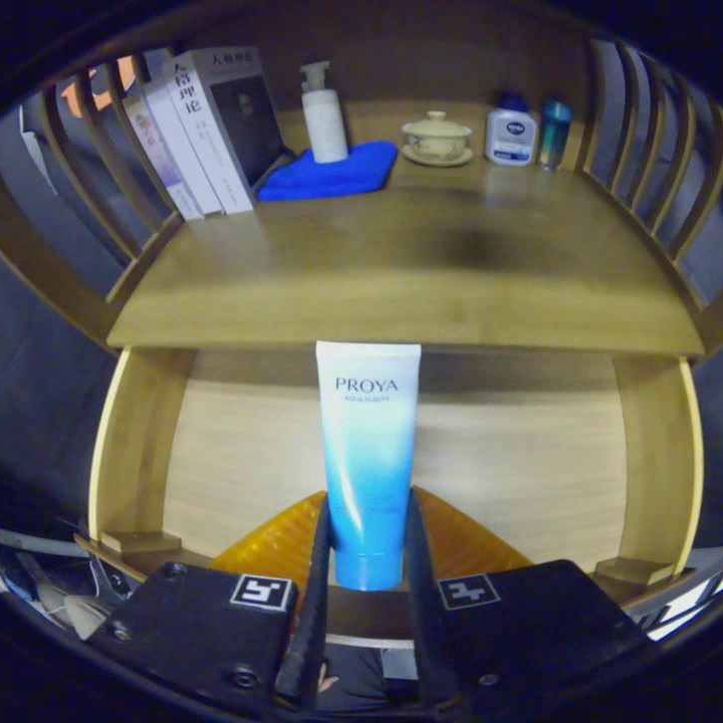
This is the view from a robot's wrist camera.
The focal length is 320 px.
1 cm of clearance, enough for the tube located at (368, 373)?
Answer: no
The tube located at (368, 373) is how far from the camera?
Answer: ~11.4 cm
